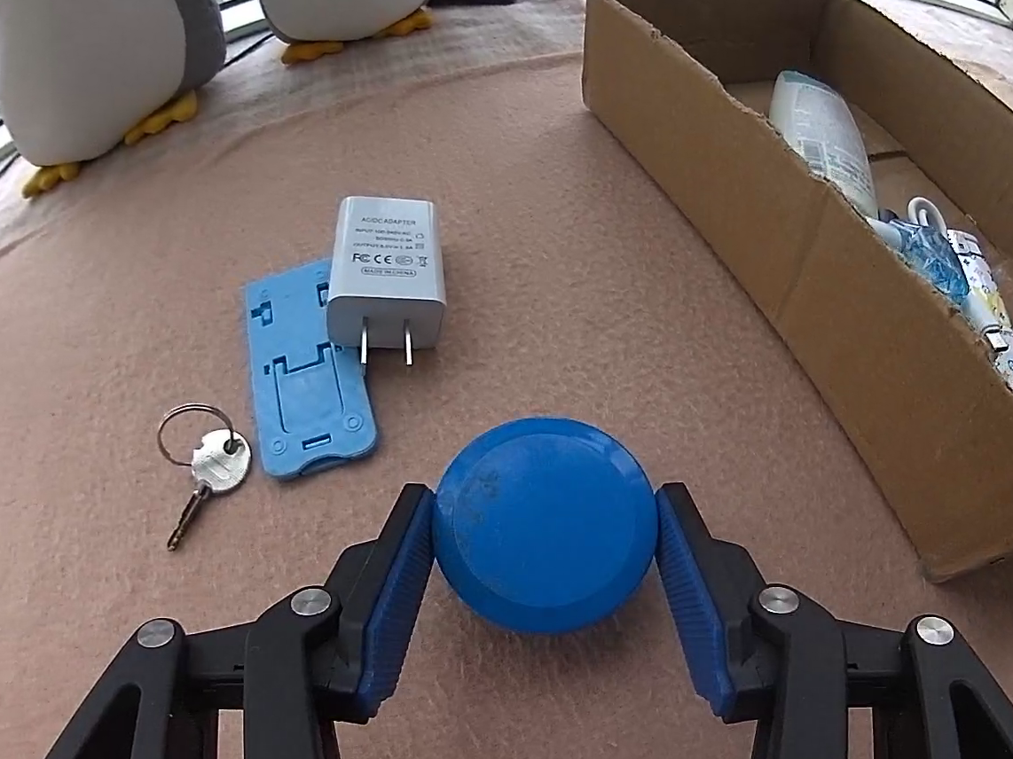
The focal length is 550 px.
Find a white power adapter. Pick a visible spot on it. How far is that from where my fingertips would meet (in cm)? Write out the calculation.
Where the fingertips would meet: pixel (544, 496), depth ~ 13.1 cm
White power adapter: pixel (386, 268), depth ~ 15.0 cm
Forward = object depth - fingertip depth = 15.0 - 13.1 = 1.9 cm
Right of the fingertips ~ -4.5 cm
Down from the fingertips ~ -5.9 cm
Straight-line distance = sqrt(forward**2 + right**2 + down**2) = sqrt(1.9**2 + (-4.5)**2 + (-5.9)**2) = 7.7 cm
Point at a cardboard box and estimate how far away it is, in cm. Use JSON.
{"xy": [982, 476], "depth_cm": 9.5}
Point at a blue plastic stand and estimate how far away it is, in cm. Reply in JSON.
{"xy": [307, 384], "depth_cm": 15.1}
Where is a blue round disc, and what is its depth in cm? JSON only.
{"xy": [544, 520], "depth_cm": 10.6}
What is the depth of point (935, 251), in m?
0.139
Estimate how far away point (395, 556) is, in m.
0.088
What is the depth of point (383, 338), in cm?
15.5
